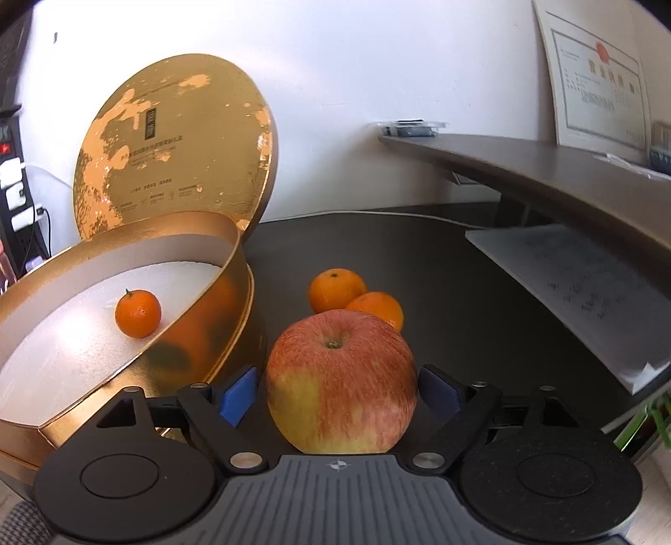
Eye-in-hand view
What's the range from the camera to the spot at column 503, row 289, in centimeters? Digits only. 27.6
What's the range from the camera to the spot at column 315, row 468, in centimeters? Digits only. 5.5
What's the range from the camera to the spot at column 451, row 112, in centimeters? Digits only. 44.3
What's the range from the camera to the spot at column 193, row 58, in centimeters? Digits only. 31.3
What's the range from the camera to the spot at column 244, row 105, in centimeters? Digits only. 33.1
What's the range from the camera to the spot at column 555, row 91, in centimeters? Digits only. 38.7
